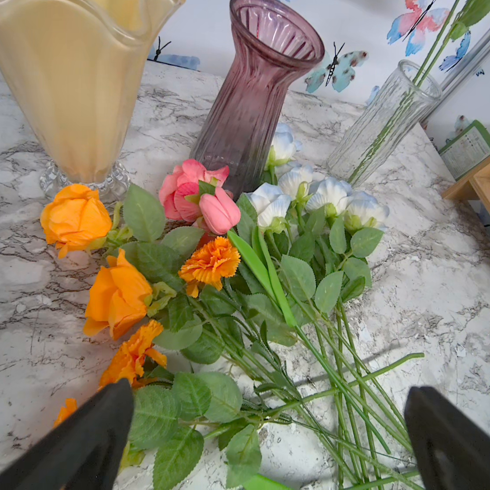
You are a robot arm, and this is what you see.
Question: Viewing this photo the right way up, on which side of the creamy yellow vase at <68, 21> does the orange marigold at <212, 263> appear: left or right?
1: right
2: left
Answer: 1

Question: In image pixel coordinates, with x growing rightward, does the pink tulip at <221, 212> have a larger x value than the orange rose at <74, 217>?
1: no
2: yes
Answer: 2

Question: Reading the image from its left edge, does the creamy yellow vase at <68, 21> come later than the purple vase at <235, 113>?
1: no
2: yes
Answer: 1

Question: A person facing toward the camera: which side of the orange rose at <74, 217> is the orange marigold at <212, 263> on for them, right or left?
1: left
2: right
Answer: 1

